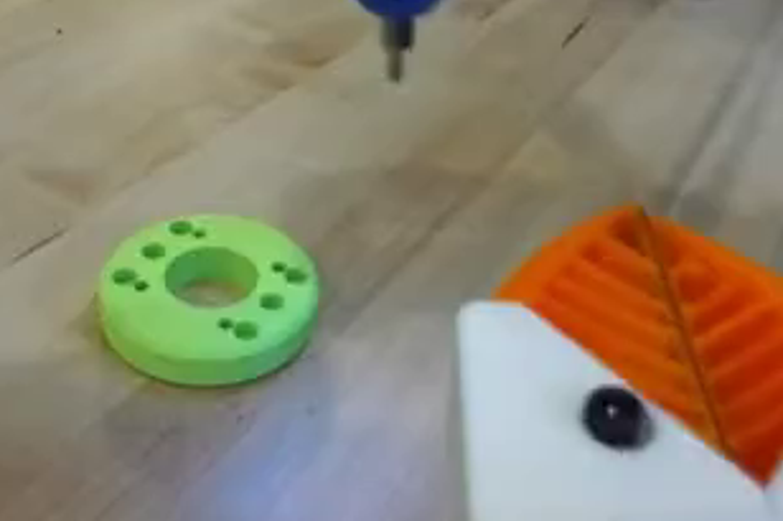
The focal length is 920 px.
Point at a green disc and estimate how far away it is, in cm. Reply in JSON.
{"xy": [207, 283], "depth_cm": 40.1}
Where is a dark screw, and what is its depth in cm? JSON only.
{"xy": [613, 410], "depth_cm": 11.2}
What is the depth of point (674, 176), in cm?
53.4
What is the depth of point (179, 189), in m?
0.457
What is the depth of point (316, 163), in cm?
49.2
